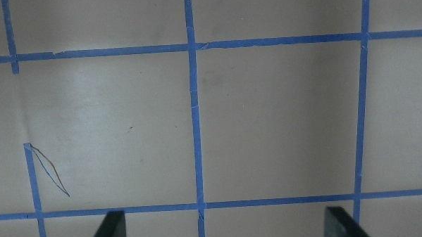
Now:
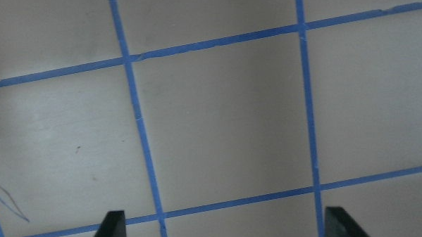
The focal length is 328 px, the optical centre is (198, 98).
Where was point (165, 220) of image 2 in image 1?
[205, 210]
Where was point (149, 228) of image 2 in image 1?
[187, 216]
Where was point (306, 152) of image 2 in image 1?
[351, 159]
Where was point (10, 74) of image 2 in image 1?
[76, 47]
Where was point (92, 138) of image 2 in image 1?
[145, 120]
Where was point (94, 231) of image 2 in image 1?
[132, 213]
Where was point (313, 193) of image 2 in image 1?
[352, 201]
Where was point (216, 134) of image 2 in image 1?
[267, 131]
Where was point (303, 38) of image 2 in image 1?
[364, 47]
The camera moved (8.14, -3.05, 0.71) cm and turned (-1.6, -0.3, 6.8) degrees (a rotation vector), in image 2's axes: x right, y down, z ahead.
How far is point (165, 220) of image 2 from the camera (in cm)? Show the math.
Same point in image 1: (205, 210)
Lens distortion: small
Corrected for the turn = (205, 210) rotated by (1.6, 0.3, -6.8) degrees = (219, 198)
Parallax in x = 219 − 165 = 54 px
Pixels from centre = 219 − 198 = 21 px
Depth = (focal length × move right − pixels from centre × move ahead) / parallax = (328 × 8.14 − 21 × 0.71) / 54 = (2669.92 − 14.91) / 54 = 2655.01 / 54 = 49.2 cm
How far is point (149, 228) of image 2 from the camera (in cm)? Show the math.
Same point in image 1: (187, 216)
Lens distortion: small
Corrected for the turn = (187, 216) rotated by (1.6, 0.3, -6.8) degrees = (202, 206)
Parallax in x = 202 − 149 = 53 px
Pixels from centre = 202 − 198 = 4 px
Depth = (focal length × move right − pixels from centre × move ahead) / parallax = (328 × 8.14 − 4 × 0.71) / 53 = (2669.92 − 2.84) / 53 = 2667.08 / 53 = 50.3 cm
